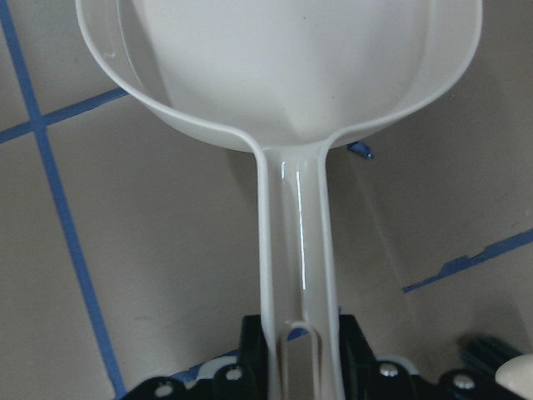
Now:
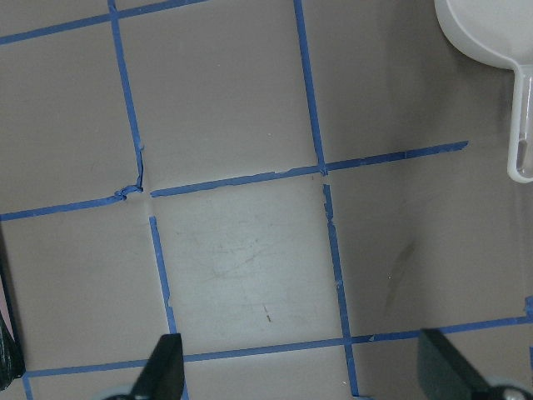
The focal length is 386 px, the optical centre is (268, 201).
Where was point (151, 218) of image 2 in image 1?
out of view
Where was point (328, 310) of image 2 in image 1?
out of view
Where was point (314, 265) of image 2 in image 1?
out of view
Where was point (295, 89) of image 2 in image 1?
[65, 281]
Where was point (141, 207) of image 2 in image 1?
out of view
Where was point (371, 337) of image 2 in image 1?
out of view
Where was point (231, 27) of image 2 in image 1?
out of view
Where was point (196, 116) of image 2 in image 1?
out of view
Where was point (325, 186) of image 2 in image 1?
out of view
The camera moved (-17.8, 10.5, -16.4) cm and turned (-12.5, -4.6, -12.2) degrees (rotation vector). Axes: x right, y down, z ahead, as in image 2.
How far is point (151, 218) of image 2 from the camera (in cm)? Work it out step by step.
Same point in image 1: out of view, so can't triangulate
Depth ≈ 53.2 cm
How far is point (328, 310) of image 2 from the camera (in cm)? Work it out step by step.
Same point in image 1: out of view, so can't triangulate
Depth ≈ 52.6 cm
